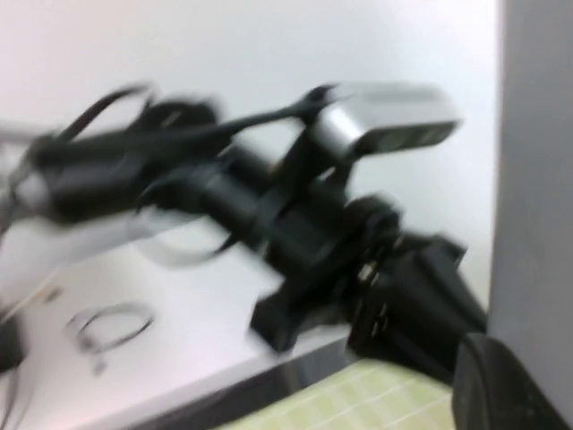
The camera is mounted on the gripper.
The range from the camera to point (x=436, y=405) is 0.728 m.
Of point (x=446, y=416) and point (x=503, y=364), the shallower in depth is point (x=503, y=364).
Judging by eye, point (x=379, y=412) is 0.736 m from the camera.
The camera depth at point (x=499, y=413) is 0.081 m.
Between point (x=384, y=374) and point (x=297, y=210), the one that comes first in depth is point (x=297, y=210).
